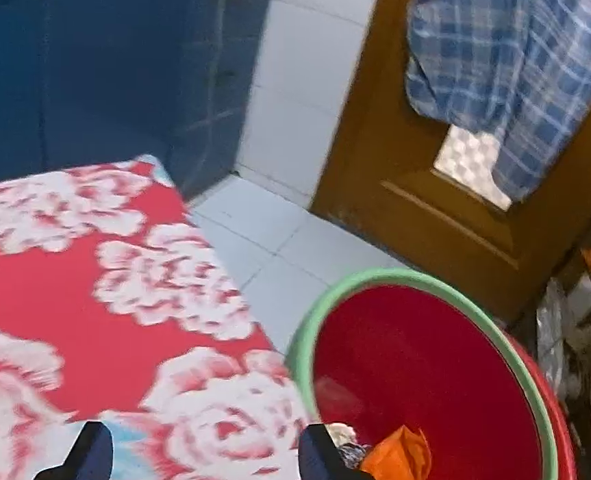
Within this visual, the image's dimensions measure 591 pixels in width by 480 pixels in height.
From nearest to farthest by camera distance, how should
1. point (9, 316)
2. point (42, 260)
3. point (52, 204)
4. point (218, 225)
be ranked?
1. point (9, 316)
2. point (42, 260)
3. point (52, 204)
4. point (218, 225)

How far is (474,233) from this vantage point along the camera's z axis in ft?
3.987

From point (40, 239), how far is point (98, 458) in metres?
0.220

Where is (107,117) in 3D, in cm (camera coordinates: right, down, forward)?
(-36.1, -26.1, 76.8)

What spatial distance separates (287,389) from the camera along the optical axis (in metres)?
0.226

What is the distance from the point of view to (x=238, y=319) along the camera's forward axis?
0.838 feet

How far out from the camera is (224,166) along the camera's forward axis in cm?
138.6

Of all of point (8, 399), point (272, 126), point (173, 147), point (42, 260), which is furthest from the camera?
point (272, 126)

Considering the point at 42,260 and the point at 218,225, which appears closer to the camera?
the point at 42,260

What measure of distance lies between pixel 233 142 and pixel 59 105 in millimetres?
742

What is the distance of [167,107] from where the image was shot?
0.940 m

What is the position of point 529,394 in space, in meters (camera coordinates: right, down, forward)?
(0.222, 0.126, 0.328)

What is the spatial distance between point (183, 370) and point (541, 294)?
0.910 meters

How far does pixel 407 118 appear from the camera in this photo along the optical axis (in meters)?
1.150

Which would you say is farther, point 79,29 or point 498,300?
point 498,300

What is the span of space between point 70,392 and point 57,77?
620mm

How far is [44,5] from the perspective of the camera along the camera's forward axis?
1.638 ft

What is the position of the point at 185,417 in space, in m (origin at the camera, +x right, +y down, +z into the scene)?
(-0.054, 0.089, 0.193)

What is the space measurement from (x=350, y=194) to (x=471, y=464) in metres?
1.044

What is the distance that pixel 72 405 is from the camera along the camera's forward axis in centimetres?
17.7

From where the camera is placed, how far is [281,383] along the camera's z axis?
227 mm

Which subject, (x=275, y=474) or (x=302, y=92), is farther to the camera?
(x=302, y=92)

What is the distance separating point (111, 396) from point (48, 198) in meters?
0.193
